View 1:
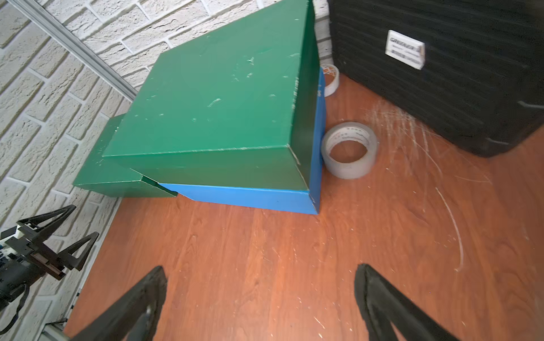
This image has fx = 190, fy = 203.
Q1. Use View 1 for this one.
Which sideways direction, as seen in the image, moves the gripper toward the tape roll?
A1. Right.

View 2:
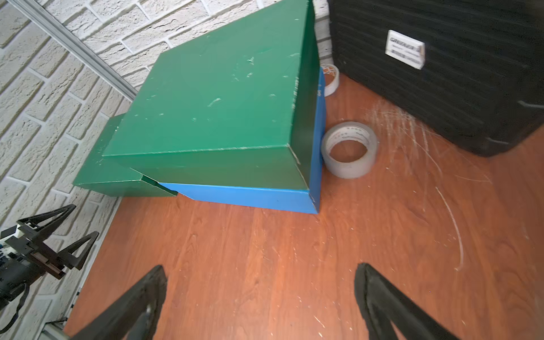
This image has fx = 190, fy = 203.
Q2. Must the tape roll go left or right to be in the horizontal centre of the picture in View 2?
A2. Left.

